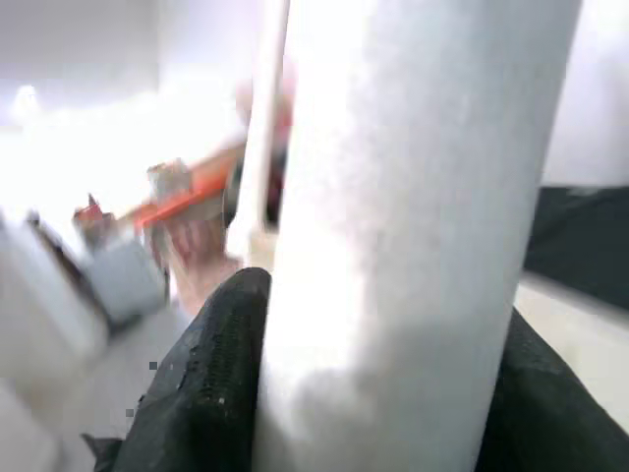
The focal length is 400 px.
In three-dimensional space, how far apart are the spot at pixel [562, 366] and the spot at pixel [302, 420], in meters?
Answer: It comes to 0.041 m.
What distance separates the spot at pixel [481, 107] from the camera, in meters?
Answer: Roughly 0.055 m.
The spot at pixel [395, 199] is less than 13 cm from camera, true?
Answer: Yep
